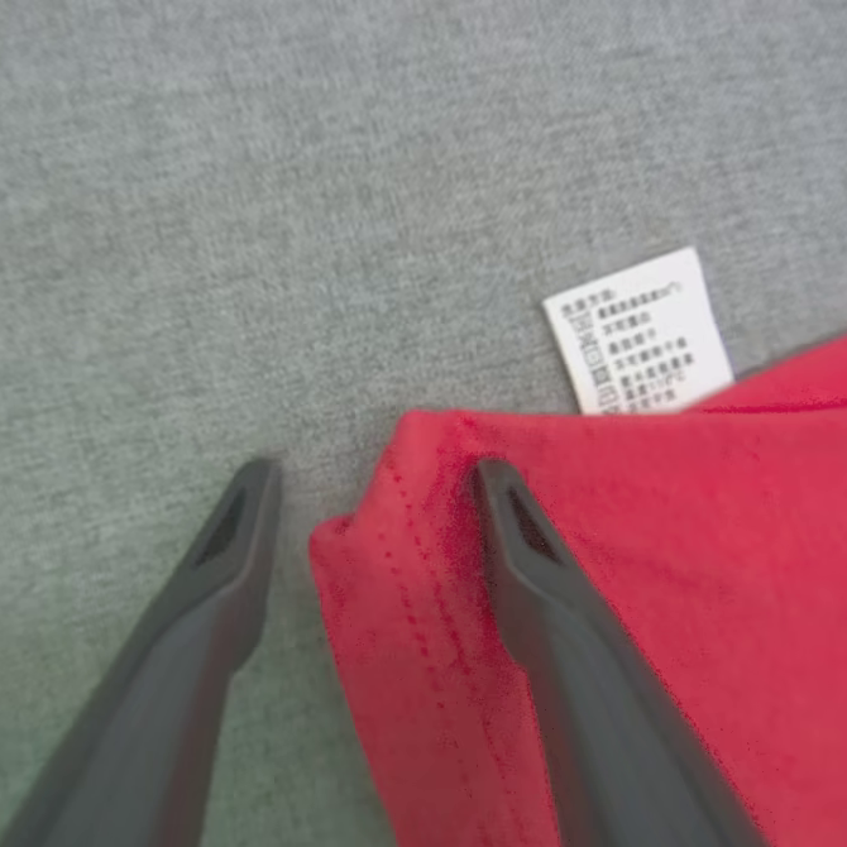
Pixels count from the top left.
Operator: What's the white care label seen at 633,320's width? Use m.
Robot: 0.025 metres.
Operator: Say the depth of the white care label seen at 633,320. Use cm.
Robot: 9.7 centimetres.
